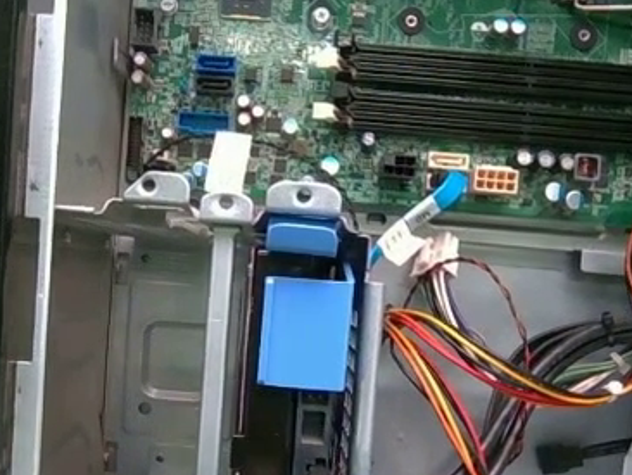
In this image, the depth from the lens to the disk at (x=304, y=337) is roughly 16cm.
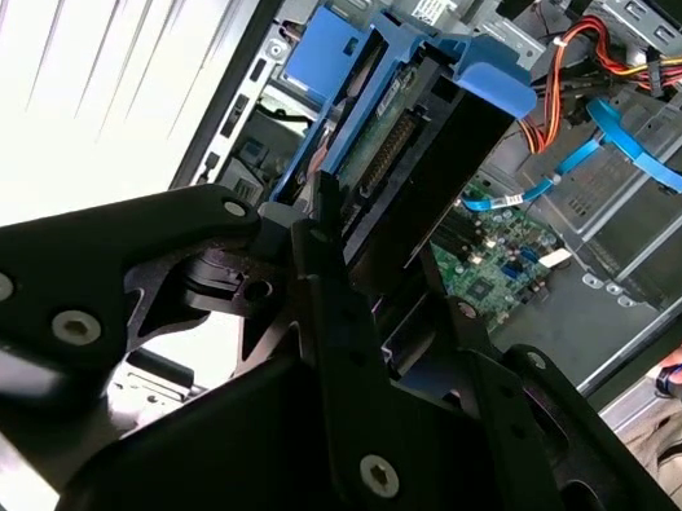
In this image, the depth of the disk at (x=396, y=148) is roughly 13cm.
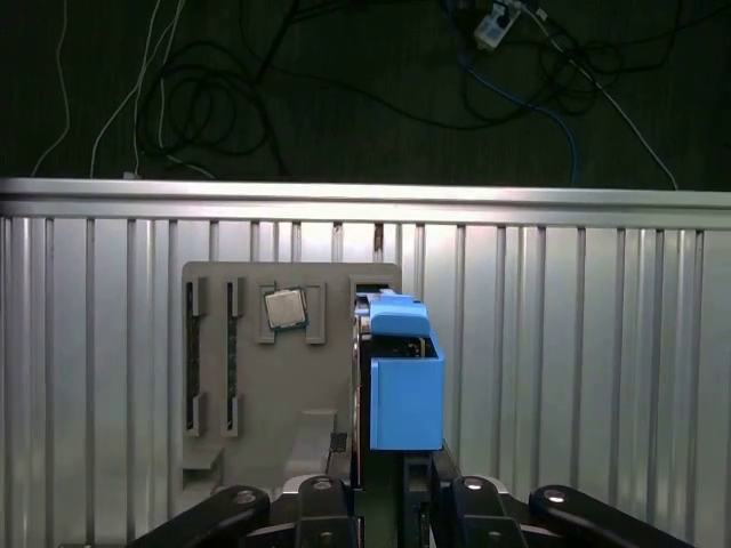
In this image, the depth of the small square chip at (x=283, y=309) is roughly 42cm.
